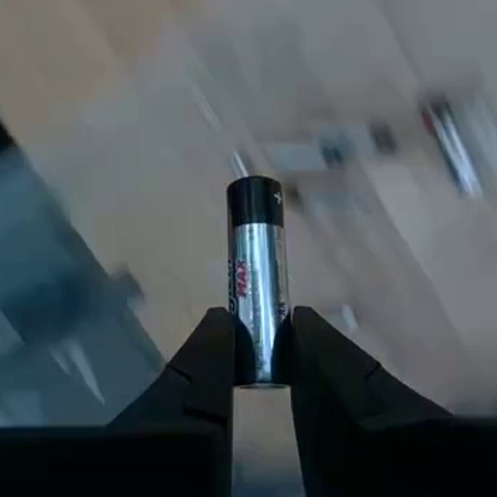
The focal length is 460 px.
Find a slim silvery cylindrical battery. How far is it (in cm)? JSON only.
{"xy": [257, 268], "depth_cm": 10.2}
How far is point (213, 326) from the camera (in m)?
0.091
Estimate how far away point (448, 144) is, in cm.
24.0
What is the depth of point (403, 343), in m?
0.286
